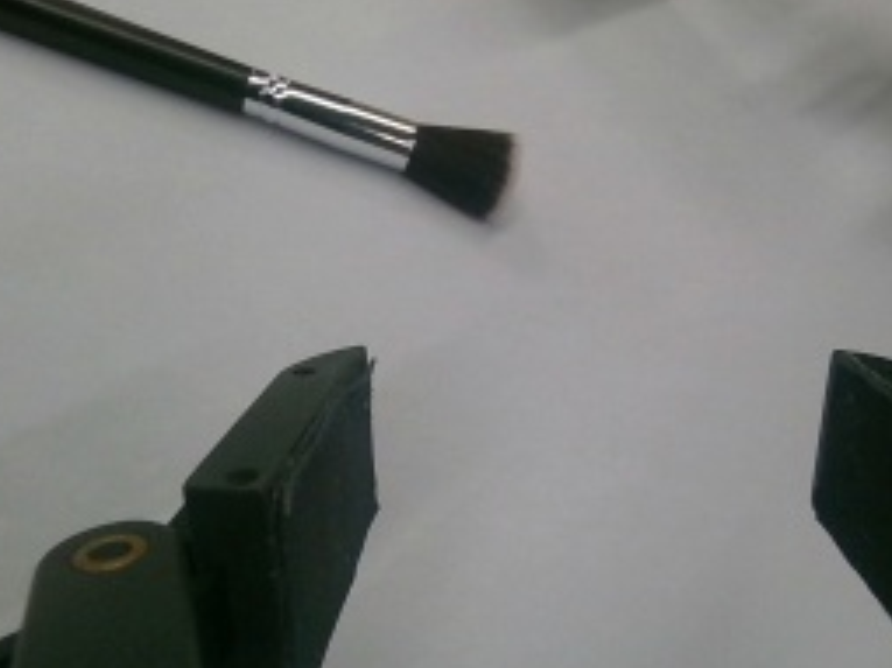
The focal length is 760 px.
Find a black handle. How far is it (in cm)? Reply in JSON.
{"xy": [19, 8], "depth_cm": 18.7}
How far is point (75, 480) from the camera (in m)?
0.146
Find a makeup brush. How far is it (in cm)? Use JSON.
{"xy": [452, 159], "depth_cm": 21.5}
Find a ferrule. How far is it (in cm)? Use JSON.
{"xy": [365, 131], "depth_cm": 21.1}
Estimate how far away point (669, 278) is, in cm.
24.8
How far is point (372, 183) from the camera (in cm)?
21.6
